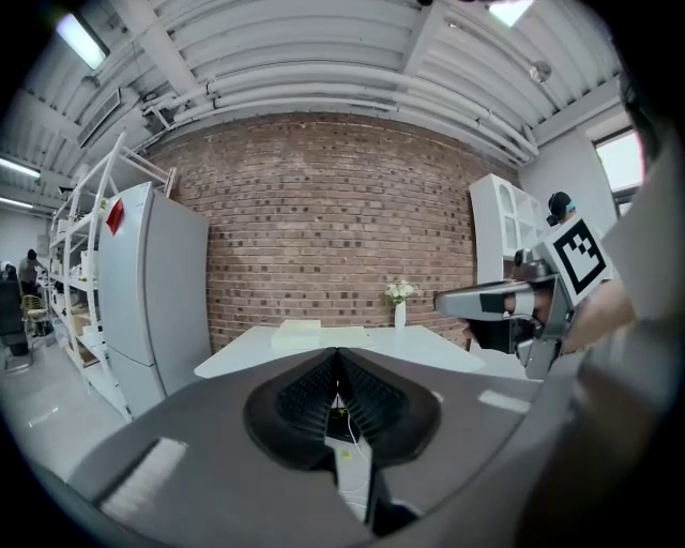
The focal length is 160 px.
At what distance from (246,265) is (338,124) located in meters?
1.405

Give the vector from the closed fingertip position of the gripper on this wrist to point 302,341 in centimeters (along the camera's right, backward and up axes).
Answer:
(-19.5, -64.6, -29.8)

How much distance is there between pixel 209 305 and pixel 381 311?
1.299 m

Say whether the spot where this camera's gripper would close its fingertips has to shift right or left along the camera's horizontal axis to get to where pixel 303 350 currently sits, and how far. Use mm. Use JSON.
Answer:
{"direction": "left", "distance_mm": 191}

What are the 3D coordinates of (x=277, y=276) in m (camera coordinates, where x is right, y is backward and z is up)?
(-0.428, -1.068, -0.035)

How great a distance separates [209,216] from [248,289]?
67.1cm

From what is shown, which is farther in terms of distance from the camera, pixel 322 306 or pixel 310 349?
pixel 322 306

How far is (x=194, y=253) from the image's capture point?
2.691 feet

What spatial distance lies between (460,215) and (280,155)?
160.7 cm

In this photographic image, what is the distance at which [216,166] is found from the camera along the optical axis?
102.1 centimetres

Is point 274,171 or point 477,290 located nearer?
point 477,290

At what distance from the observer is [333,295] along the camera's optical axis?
1.101 metres

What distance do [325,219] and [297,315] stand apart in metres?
0.696

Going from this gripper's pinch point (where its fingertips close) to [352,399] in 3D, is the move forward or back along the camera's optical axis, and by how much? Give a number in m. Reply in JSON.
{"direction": "back", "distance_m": 0.021}

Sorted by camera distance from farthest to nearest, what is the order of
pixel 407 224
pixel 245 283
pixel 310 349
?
pixel 407 224
pixel 245 283
pixel 310 349

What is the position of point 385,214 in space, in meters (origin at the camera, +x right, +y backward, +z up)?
(0.341, -1.139, 0.426)

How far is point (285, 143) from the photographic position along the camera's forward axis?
42.37 inches

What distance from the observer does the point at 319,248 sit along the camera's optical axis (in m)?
1.094

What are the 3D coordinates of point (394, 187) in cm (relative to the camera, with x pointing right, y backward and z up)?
(42.7, -114.9, 66.0)

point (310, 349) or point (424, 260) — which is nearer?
point (310, 349)

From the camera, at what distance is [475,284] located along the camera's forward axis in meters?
1.212

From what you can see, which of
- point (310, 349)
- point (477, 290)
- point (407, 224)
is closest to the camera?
point (477, 290)

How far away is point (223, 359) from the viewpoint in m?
0.585

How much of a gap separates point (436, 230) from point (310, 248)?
1001mm

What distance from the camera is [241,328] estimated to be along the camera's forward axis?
103.8cm

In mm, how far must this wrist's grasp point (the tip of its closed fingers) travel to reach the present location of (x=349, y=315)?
1034

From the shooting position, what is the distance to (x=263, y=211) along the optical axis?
1061mm
